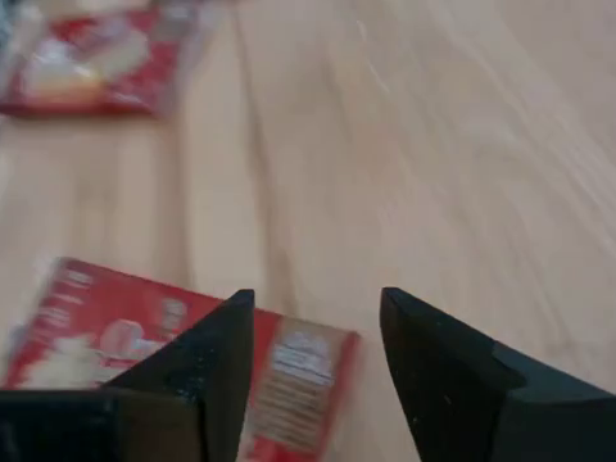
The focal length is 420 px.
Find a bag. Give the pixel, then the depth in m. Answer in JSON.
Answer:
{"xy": [123, 324], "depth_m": 0.179}

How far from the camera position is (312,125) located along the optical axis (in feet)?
0.72

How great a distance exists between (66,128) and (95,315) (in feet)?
0.53

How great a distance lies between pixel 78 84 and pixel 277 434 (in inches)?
10.27

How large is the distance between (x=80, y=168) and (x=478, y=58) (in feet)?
0.78

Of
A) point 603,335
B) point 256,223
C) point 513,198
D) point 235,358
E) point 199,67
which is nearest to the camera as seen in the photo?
point 235,358

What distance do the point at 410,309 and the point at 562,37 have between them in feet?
0.61

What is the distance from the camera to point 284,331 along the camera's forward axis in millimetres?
159

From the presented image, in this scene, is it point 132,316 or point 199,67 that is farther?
point 199,67

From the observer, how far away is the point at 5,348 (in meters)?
0.20

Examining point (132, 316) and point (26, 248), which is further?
point (26, 248)

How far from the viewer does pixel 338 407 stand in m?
0.15

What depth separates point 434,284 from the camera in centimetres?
16.7

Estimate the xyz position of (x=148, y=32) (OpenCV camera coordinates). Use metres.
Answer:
(-0.112, -0.138, 0.281)

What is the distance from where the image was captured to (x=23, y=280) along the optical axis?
223 mm

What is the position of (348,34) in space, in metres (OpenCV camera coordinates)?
(0.023, -0.116, 0.247)

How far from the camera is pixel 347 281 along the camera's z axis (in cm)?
17.6

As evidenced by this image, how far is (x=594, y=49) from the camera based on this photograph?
0.652 feet
